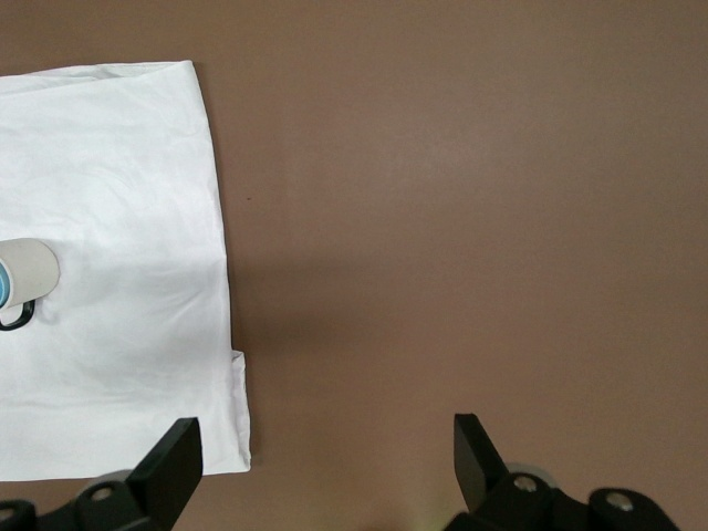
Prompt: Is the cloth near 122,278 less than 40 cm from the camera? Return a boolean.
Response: false

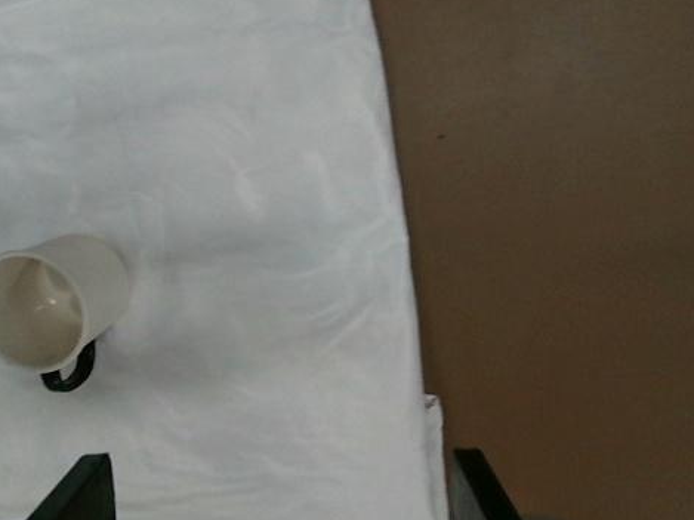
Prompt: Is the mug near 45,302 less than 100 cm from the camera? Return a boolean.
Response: true

